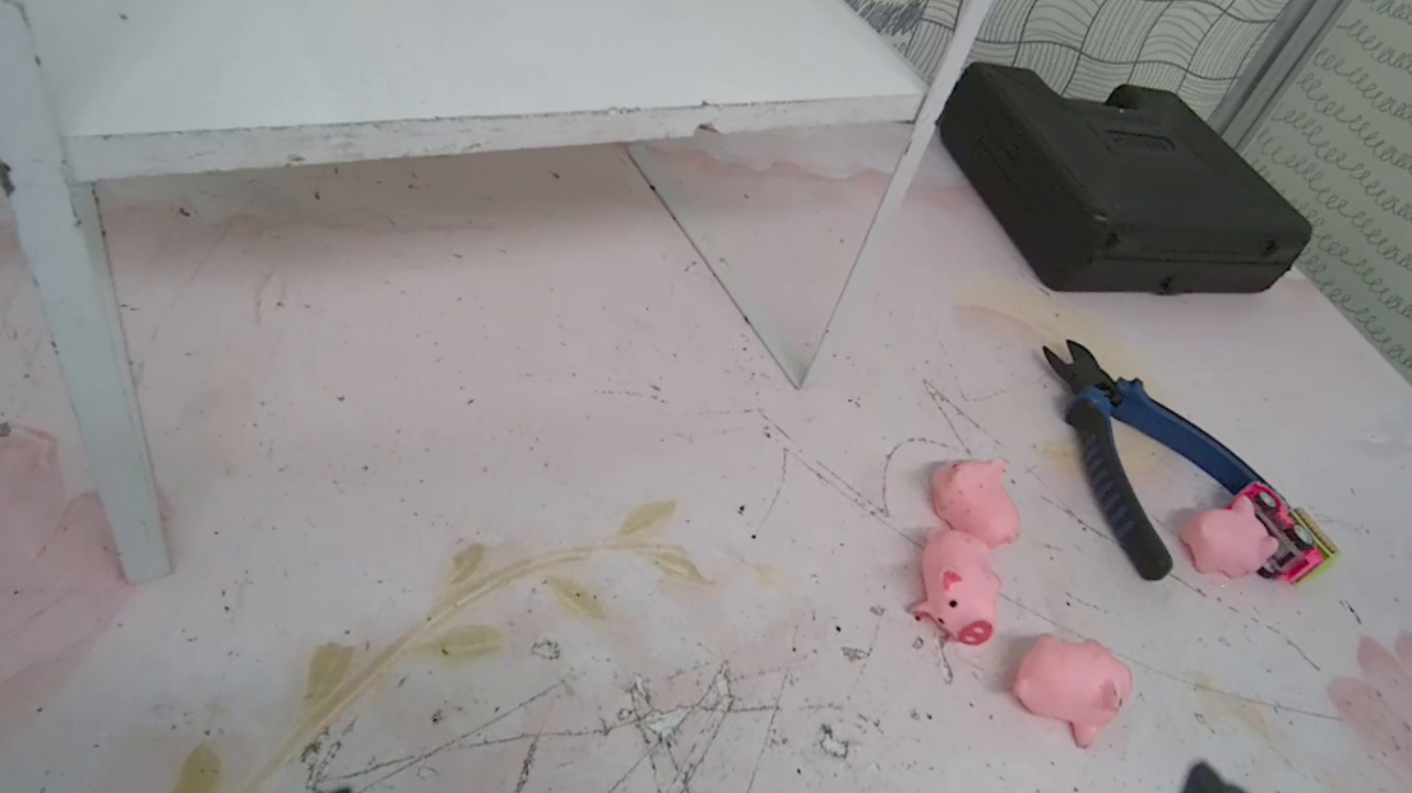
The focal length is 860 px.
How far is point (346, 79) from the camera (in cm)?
23.1
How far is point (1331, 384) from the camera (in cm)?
62.5
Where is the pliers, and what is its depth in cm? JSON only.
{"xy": [1111, 399], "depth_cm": 50.5}
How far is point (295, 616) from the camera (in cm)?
29.5
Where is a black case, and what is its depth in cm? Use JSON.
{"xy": [1128, 203], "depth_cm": 57.1}
